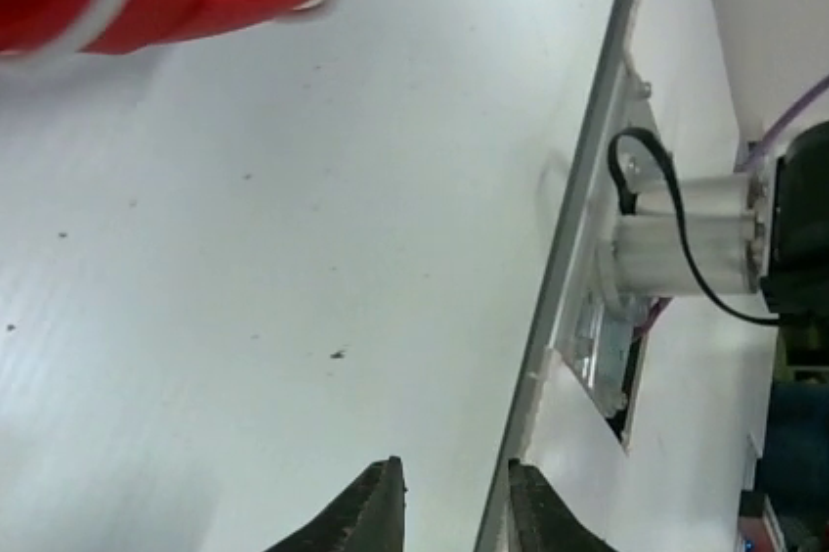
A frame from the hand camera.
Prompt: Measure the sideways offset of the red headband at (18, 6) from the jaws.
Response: 62 millimetres to the left

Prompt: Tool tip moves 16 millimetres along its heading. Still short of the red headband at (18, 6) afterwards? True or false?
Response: True

